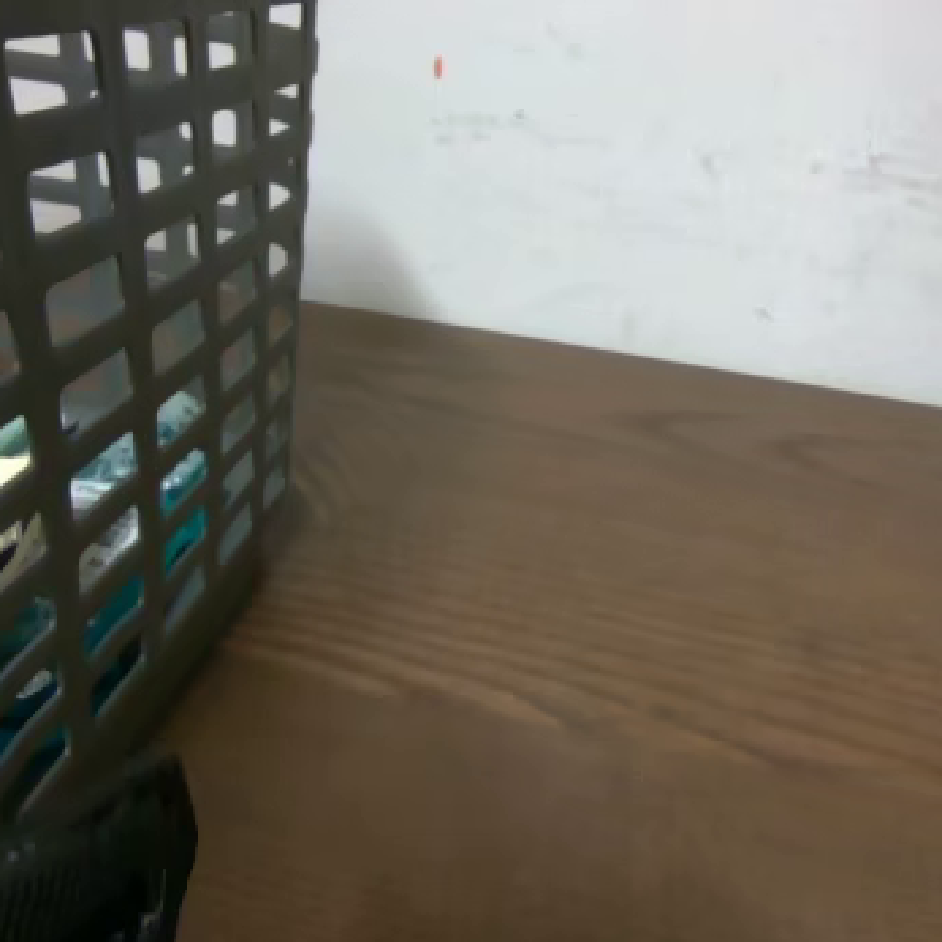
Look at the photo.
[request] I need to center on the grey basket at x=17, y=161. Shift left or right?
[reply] left
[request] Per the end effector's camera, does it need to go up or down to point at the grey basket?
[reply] up
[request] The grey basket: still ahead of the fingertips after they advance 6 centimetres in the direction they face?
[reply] yes
